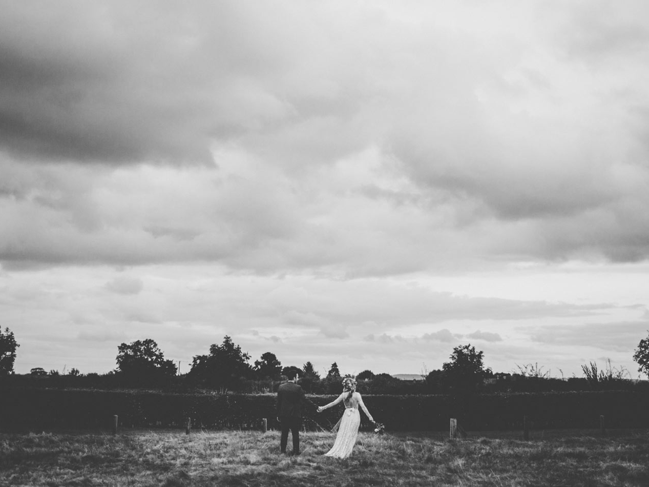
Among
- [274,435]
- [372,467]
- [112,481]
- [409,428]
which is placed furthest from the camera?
[409,428]

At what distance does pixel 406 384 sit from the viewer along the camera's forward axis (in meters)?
39.8

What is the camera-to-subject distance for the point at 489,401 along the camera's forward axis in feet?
106

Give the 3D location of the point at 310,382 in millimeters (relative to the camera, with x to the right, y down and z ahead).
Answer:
(-967, 9685, 43052)

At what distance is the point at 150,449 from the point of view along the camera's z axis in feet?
57.5

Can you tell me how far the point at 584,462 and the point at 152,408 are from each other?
23.4 meters

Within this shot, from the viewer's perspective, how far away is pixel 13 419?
32.2 meters

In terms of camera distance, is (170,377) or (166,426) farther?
(170,377)

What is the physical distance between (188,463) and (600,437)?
18.0 m

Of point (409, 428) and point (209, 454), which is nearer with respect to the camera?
point (209, 454)

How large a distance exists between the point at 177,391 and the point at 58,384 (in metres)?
17.1

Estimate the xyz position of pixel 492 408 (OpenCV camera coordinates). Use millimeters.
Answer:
(8781, 8653, 32340)

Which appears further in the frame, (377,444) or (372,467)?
(377,444)

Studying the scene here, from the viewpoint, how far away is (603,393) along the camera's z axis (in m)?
32.2

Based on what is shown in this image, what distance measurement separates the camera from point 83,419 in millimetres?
32406

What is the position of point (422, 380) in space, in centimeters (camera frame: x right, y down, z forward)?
(669, 934, 4204)

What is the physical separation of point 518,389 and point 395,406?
419 inches

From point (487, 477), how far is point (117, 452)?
9457 millimetres

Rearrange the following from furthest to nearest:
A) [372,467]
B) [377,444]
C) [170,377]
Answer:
[170,377]
[377,444]
[372,467]

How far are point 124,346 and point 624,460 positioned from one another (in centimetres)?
6041

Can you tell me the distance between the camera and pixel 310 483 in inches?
488

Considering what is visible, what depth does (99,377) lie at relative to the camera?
55445 mm

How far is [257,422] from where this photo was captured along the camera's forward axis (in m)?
32.3
